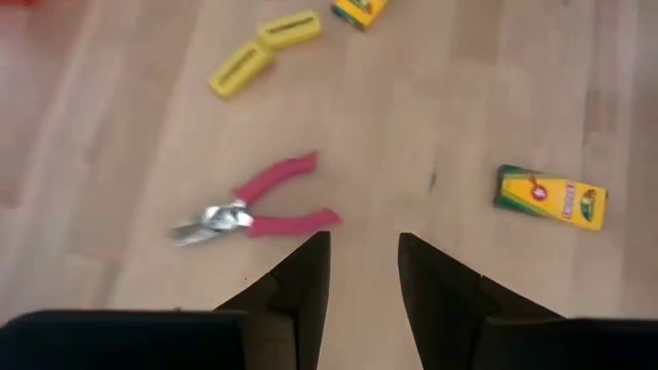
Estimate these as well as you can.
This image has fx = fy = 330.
What is the current distance between the fingertips and the yellow crayon box at (540, 194)?
A) 5.0 in B) 10.1 in
B)
